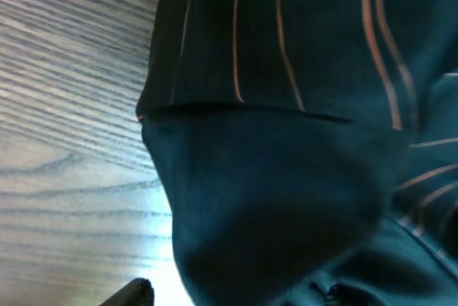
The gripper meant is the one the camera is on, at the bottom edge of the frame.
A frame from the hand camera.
Input: Before grasping the black garment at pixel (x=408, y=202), what lateral and vertical alignment move is needed?
Output: You'd go 6.8 cm right and 0.3 cm up.
Input: how far in front of the tool tip is the black garment, along the approach
Output: Approximately 4.8 cm.
